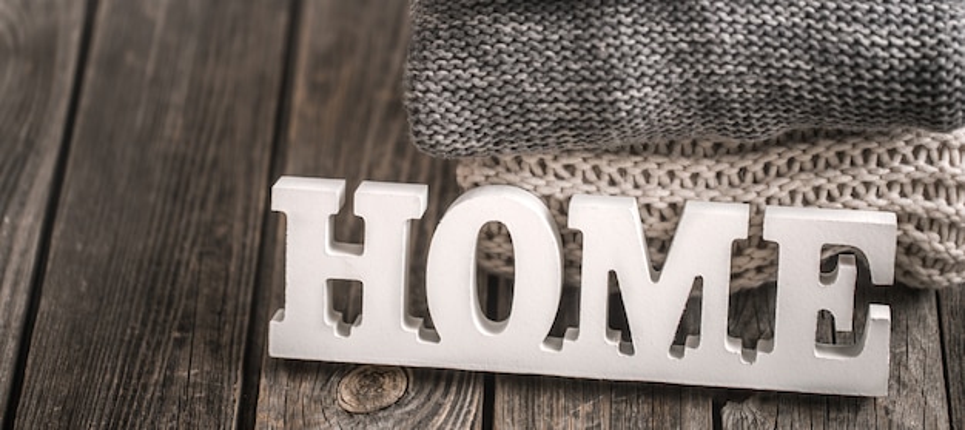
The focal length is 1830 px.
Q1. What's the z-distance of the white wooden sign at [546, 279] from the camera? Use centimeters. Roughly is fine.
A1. 79 centimeters.

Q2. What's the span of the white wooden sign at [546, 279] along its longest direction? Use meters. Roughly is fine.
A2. 0.26 meters.

